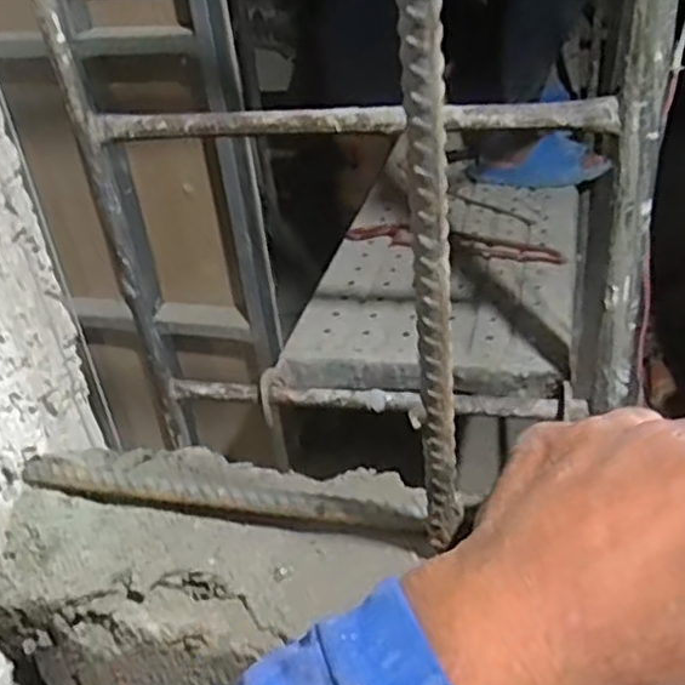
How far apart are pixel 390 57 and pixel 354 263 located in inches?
35.25

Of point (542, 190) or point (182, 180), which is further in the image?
point (182, 180)

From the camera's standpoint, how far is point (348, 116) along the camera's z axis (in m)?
0.823

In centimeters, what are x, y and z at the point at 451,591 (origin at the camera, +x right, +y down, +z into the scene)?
(3.2, 7.2, 22.6)

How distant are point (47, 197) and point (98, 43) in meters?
0.466

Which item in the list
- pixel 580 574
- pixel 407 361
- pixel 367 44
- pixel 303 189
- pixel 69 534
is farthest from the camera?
pixel 303 189

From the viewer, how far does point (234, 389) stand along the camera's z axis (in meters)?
1.094

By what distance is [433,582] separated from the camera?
233 millimetres

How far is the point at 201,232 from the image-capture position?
1.721 meters

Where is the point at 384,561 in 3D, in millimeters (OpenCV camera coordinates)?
(16, 84, 298)

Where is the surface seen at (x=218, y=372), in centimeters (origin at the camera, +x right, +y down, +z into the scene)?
(-29.8, 7.3, 189.3)

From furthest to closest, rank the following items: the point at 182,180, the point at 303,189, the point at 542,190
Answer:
the point at 303,189 → the point at 182,180 → the point at 542,190

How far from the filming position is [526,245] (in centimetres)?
135.7

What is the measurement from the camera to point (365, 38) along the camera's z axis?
205.1 cm

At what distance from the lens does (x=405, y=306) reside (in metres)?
1.232

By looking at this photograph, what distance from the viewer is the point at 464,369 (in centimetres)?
106.8

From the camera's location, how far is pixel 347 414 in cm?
104.3

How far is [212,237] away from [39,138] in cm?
46.1

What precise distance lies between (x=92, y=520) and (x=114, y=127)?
2.180 ft

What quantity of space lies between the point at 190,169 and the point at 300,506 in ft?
4.692

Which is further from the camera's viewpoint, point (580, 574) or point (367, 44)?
point (367, 44)

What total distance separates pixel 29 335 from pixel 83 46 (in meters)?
1.317

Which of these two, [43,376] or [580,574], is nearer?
[580,574]
